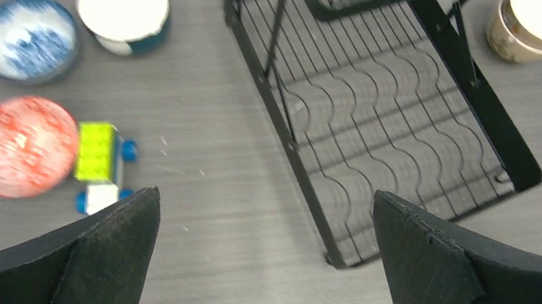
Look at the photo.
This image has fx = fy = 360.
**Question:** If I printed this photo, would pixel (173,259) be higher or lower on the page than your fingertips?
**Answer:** In the photo, pixel (173,259) appears lower than the fingertips.

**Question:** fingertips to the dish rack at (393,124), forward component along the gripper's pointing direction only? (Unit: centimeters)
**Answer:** The dish rack at (393,124): 27.2 cm.

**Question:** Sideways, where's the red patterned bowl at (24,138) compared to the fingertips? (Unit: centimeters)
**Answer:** Just about 30.0 cm left.

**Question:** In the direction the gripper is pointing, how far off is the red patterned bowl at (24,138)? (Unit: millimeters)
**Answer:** 214 mm forward.

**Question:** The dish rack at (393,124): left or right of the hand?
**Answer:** Confirmed: right.

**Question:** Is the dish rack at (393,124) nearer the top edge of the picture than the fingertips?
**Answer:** Yes.

